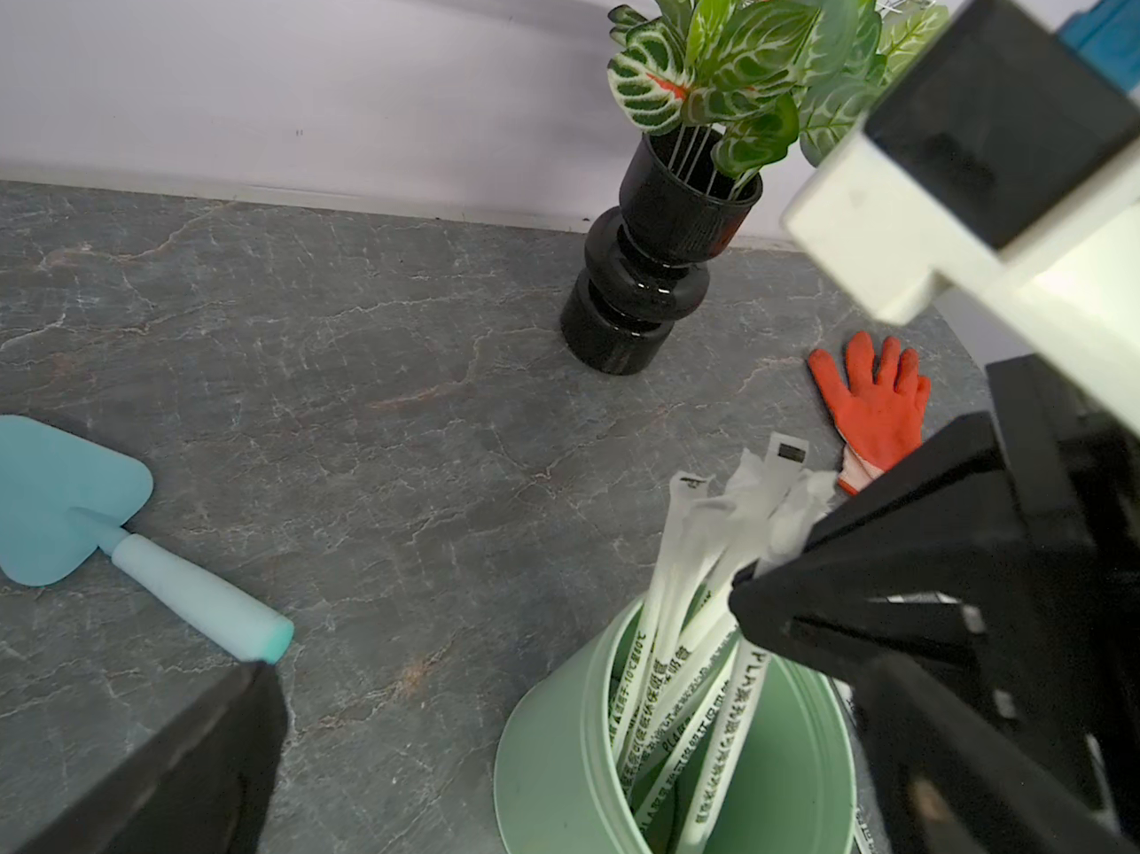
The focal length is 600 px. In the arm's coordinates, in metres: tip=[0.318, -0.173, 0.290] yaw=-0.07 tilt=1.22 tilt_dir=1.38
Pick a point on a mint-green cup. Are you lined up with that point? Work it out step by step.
Mint-green cup: at (778, 844)
Spot straight below the gripper: (373, 850)
Offset right in the image ≈ 0.144 m
Offset up in the image ≈ -0.003 m
Image right, in the arm's axes = (cos(yaw), sin(yaw)) = (cos(-0.07), sin(-0.07)) = (0.998, -0.070)
Image up, in the arm's axes = (-sin(yaw), cos(yaw)) = (0.070, 0.998)
Move = offset right × image right + offset up × image up = 0.144 × (0.998, -0.070) + (-0.003) × (0.070, 0.998) = (0.144, -0.013) m
Goal = tip + move = (0.318, -0.173) + (0.144, -0.013) = (0.462, -0.186) m
Length of the move = √(0.144² + (-0.013)²) = 0.145 m
Lined up (within 0.02 m)? 0.145 ≥ 0.02, so no
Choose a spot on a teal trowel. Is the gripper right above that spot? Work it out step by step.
Teal trowel: at (51, 493)
Spot straight below the gripper: (373, 850)
Offset right in the image ≈ -0.201 m
Offset up in the image ≈ 0.139 m
Image right, in the arm's axes = (cos(yaw), sin(yaw)) = (cos(-0.07), sin(-0.07)) = (0.998, -0.070)
Image up, in the arm's axes = (-sin(yaw), cos(yaw)) = (0.070, 0.998)
Move = offset right × image right + offset up × image up = -0.201 × (0.998, -0.070) + 0.139 × (0.070, 0.998) = (-0.191, 0.153) m
Goal = tip + move = (0.318, -0.173) + (-0.191, 0.153) = (0.127, -0.020) m
Length of the move = √((-0.191)² + 0.153²) = 0.245 m
Lined up (within 0.02 m)? 0.245 ≥ 0.02, so no
